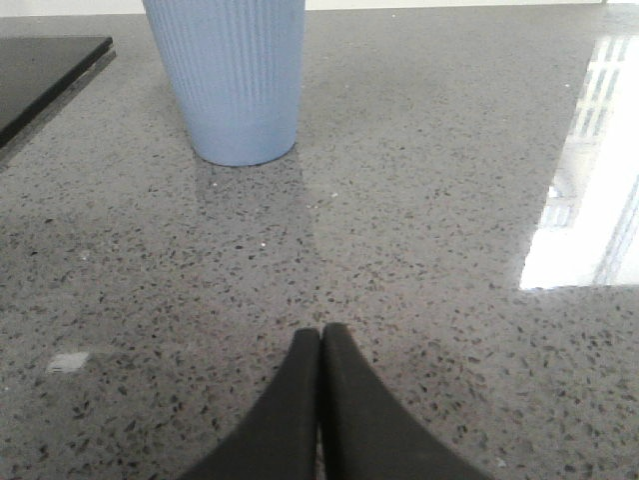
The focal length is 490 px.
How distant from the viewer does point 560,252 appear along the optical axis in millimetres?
199

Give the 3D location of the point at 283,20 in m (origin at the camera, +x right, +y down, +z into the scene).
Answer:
(-0.017, -0.089, 0.209)

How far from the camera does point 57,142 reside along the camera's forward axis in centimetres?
27.9

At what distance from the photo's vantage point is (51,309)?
17.5 centimetres

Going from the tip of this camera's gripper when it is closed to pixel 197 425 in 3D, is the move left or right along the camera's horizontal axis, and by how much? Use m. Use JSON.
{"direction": "left", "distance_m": 0.036}

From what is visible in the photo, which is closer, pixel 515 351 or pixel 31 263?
pixel 515 351

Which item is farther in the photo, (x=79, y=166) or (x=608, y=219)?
(x=79, y=166)

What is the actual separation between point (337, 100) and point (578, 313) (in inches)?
8.12

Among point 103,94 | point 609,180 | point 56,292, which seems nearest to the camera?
point 56,292

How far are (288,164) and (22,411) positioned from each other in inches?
6.24

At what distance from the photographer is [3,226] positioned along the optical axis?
0.215 m

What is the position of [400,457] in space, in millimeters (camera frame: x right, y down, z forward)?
(10, 30, 65)

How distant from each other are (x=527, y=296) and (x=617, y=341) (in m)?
0.031

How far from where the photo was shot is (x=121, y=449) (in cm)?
13.4

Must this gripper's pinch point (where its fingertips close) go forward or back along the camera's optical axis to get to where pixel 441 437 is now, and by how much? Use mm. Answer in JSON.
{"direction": "forward", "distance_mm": 19}

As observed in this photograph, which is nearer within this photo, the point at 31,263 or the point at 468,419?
the point at 468,419

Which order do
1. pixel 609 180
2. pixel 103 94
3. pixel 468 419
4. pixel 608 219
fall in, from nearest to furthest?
pixel 468 419, pixel 608 219, pixel 609 180, pixel 103 94

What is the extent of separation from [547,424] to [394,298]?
0.062m

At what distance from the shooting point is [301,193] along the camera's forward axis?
0.769ft

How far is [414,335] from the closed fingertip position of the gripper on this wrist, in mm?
56

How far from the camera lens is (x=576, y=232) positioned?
209 mm

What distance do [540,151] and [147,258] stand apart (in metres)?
0.208

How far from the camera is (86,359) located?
0.158 meters

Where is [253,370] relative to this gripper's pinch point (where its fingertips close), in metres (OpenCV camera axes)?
(-0.023, 0.012, 0.037)

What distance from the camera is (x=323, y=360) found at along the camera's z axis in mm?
96

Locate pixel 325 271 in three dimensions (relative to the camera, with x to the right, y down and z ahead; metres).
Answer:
(0.001, 0.016, 0.190)

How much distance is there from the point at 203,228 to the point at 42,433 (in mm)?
98
